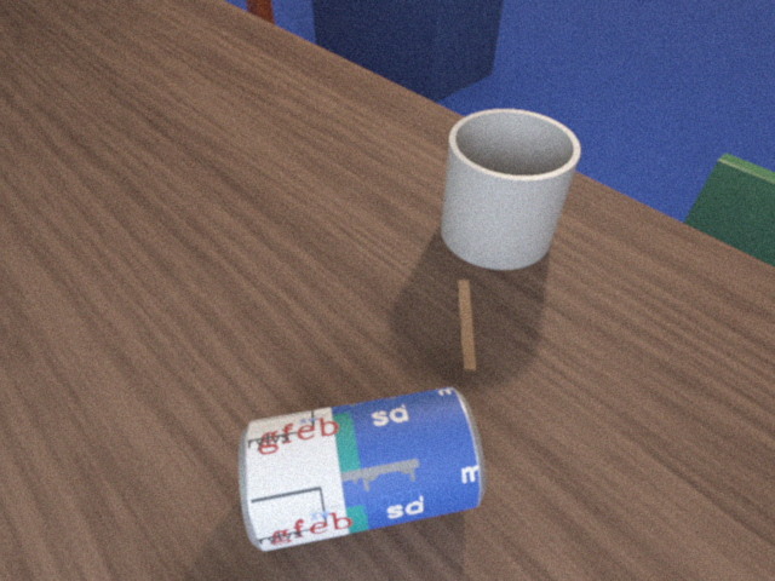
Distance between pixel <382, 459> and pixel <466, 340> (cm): 14.6
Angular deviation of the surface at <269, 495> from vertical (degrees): 55
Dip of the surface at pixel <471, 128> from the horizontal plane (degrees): 90
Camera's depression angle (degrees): 48
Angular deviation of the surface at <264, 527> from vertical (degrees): 28
